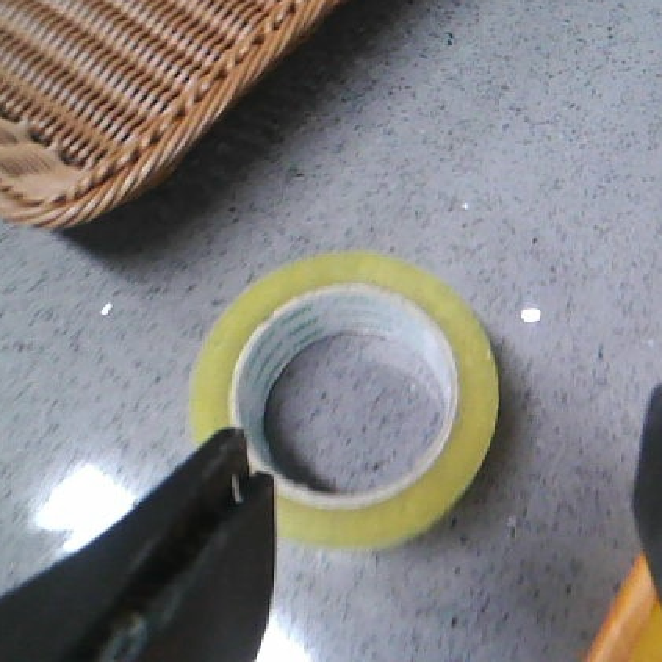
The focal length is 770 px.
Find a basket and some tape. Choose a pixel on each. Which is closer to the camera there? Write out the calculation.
Basket: pixel (100, 32), depth: about 37.6 cm
Tape: pixel (320, 298), depth: about 29.3 cm
Compare the depths: 29.3 < 37.6
Answer: tape
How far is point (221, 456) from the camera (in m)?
0.102
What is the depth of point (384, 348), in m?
0.334
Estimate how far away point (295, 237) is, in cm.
35.3
